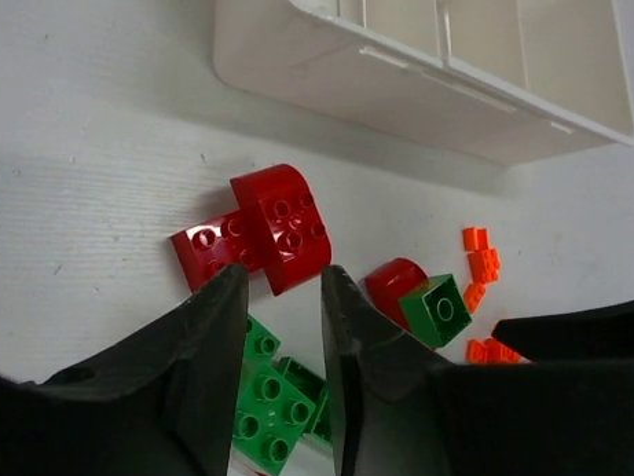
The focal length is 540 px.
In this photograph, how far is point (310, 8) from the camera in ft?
0.725

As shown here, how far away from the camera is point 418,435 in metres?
0.045

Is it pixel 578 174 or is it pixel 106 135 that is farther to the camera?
pixel 578 174

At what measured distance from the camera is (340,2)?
1.174 feet

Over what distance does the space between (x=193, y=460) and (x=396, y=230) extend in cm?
28.5

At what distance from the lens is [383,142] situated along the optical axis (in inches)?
14.28

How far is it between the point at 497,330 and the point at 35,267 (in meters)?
0.255

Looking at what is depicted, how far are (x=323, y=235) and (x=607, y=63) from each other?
277 millimetres

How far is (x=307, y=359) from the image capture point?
298mm

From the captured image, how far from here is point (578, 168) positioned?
0.508 meters

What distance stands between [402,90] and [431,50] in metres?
0.035

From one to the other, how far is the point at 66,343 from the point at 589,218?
0.458m

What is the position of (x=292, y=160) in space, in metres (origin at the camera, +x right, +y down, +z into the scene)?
(-0.015, -0.046, 0.316)

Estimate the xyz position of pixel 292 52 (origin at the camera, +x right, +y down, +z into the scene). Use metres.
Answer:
(-0.012, -0.089, 0.256)

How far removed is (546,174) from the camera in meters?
0.474

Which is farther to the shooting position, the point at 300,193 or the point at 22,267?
the point at 300,193

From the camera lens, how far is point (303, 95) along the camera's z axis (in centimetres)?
30.6

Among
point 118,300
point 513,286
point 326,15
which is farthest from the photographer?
point 513,286

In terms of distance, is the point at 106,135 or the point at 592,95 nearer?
the point at 106,135

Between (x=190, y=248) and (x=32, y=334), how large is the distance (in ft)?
0.246

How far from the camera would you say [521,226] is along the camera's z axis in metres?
0.438

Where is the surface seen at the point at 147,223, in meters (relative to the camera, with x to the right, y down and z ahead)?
(-0.082, -0.007, 0.260)

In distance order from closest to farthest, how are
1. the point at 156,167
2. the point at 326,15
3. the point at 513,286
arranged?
1. the point at 326,15
2. the point at 156,167
3. the point at 513,286
